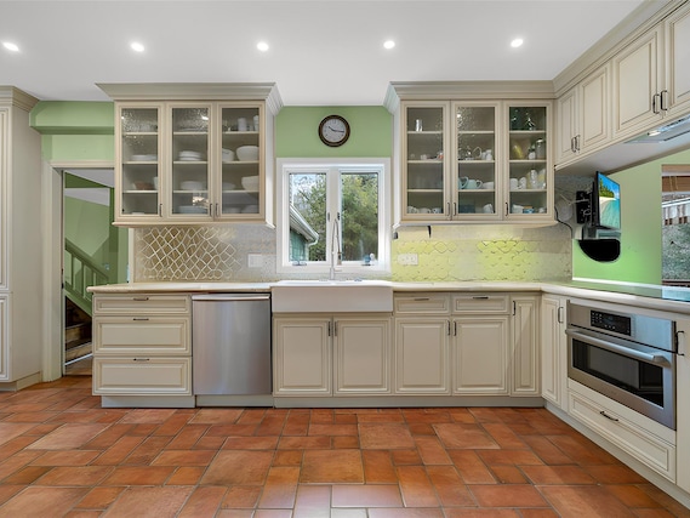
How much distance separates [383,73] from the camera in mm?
2889

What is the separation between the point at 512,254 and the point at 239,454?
2.71m

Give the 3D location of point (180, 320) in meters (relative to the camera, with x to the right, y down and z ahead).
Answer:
(-1.24, 0.46, 2.82)

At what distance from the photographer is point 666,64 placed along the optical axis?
200cm

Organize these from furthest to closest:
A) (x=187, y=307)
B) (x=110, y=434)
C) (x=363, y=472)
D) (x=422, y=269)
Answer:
(x=422, y=269)
(x=187, y=307)
(x=110, y=434)
(x=363, y=472)

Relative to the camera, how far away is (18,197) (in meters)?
3.22

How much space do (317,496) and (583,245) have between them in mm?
2980

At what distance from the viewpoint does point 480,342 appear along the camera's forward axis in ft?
9.33

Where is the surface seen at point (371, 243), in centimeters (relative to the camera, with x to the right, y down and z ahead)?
(25, -15, 355)

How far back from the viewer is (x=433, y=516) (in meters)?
1.63

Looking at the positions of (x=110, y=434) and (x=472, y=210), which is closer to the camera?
(x=110, y=434)

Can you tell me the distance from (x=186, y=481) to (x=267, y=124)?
2606 millimetres

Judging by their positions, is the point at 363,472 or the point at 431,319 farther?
the point at 431,319

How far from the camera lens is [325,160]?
346 cm

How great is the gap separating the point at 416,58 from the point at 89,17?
208cm

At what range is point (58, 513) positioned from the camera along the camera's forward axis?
1.63 metres

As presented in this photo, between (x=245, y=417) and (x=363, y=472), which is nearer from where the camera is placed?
(x=363, y=472)

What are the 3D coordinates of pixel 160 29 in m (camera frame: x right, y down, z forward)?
(-1.15, -1.42, 2.34)

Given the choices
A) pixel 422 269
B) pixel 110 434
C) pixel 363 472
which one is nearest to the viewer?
pixel 363 472

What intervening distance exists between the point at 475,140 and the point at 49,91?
11.9 ft

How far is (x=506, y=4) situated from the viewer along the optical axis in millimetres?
2153

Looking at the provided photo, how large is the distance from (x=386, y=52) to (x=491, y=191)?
4.46ft

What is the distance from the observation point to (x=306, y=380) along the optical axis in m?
2.83
